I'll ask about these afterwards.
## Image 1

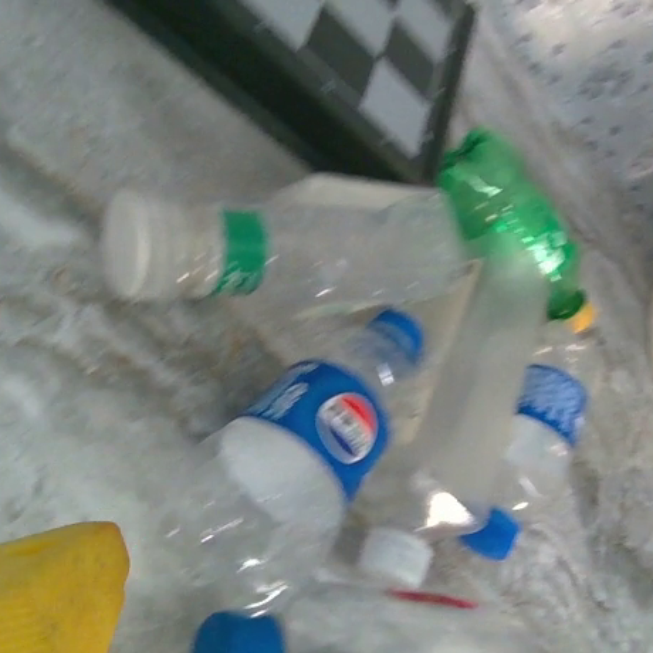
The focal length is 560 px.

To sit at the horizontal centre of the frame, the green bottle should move left.
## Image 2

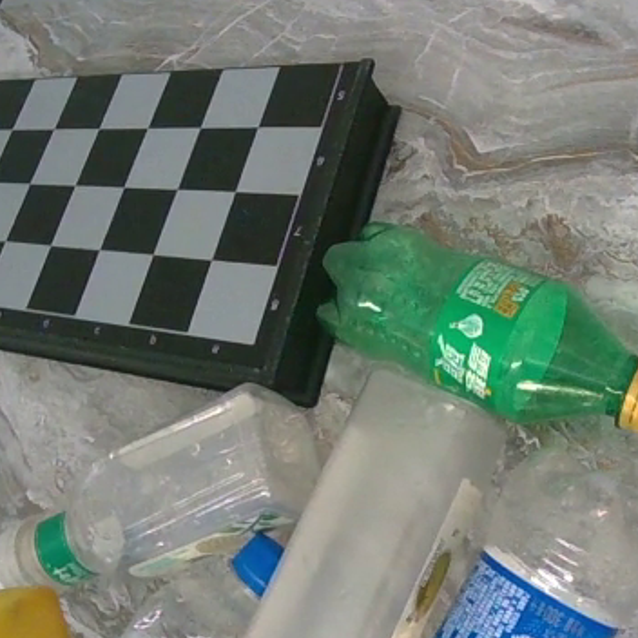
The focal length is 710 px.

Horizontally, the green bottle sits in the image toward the right.
